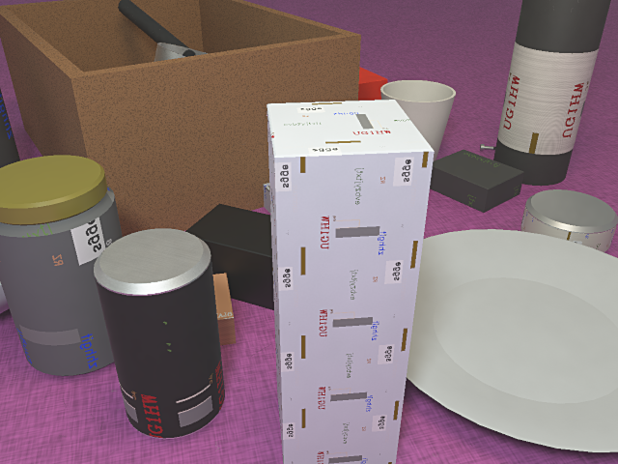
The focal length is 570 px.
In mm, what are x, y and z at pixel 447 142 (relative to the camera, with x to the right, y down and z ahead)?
(194, -125, 798)

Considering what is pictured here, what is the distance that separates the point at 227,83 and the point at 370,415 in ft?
1.146

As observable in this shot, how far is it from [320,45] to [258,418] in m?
0.378

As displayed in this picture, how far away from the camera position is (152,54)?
880 millimetres

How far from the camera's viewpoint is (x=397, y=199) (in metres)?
0.253

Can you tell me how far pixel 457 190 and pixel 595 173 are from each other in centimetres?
20.5

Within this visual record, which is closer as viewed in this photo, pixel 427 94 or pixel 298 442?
pixel 298 442

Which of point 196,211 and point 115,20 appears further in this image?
point 115,20

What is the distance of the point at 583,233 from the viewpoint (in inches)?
20.80

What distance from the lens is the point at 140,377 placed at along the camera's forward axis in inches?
13.19

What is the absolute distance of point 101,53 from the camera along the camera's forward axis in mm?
838

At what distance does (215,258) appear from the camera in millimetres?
476

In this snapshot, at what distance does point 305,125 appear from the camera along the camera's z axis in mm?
267

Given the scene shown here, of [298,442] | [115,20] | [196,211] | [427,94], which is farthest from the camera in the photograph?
[115,20]

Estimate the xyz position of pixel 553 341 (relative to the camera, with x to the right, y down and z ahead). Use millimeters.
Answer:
(189, 84, 440)

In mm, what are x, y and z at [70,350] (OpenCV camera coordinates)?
(-164, 82, 394)

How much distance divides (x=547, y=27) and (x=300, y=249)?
1.563 ft

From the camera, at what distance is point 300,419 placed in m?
0.318

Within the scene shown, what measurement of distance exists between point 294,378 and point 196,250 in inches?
3.65

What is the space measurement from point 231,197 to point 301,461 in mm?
327

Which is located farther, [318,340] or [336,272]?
[318,340]

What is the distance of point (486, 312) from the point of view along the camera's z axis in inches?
18.50

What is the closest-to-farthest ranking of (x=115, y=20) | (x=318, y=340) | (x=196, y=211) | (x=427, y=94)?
(x=318, y=340)
(x=196, y=211)
(x=427, y=94)
(x=115, y=20)
